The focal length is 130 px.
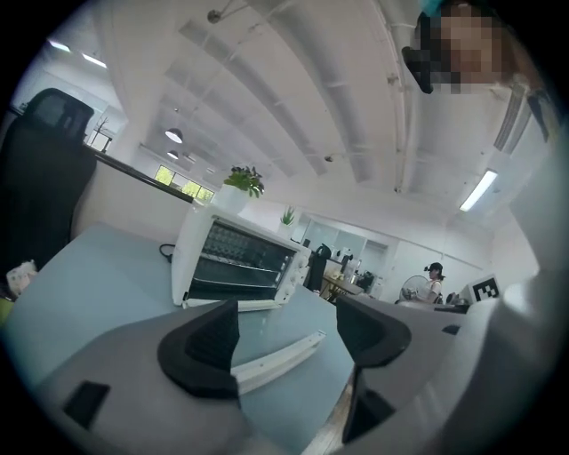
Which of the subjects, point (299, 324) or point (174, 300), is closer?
point (174, 300)

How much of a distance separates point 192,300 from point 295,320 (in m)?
0.373

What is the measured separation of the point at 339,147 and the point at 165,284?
3767 mm

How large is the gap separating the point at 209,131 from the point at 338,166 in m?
4.149

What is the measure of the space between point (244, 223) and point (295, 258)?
0.831 ft

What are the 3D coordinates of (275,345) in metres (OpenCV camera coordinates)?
(-0.031, 0.304, 0.291)

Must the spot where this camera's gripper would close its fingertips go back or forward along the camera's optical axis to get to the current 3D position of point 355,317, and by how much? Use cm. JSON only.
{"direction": "back", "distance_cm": 4.6}

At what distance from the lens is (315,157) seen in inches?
145.35

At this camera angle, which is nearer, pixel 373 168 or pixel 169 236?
pixel 169 236

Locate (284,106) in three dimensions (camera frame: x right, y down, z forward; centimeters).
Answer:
(-3.9, -273.5, 232.6)

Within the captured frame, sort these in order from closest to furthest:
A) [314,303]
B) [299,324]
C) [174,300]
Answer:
[174,300], [299,324], [314,303]

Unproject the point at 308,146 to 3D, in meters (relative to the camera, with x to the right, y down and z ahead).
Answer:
(0.599, -2.375, 3.390)

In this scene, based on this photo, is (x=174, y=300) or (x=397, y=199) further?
(x=397, y=199)

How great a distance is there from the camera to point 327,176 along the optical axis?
431.7 cm

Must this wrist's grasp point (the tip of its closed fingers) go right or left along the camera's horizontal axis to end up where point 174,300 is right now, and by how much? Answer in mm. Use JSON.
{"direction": "left", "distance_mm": 265}

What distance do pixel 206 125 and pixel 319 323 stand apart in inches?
200.75

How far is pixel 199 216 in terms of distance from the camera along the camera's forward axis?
25.4 cm

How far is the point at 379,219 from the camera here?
10.253ft

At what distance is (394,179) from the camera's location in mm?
2801

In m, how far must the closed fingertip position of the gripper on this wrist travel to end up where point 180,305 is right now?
0.313

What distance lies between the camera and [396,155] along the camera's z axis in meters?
2.107

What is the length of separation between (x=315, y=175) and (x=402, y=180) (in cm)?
280.5

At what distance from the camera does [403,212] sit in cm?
280.8

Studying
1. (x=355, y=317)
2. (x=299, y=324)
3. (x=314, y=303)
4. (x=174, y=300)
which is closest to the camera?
(x=355, y=317)

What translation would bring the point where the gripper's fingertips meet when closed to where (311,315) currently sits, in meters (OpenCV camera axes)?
(0.107, 0.338, 0.446)

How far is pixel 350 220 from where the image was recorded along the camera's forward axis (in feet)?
11.627

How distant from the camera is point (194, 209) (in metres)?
0.326
